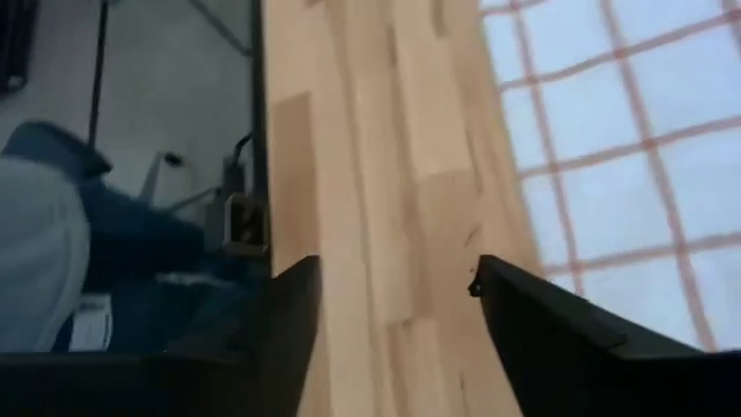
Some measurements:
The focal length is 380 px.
My fingers reach the cloth at (618, 68) once I move 6.1 inches to the right, 2.3 inches up and 6.6 inches forward.
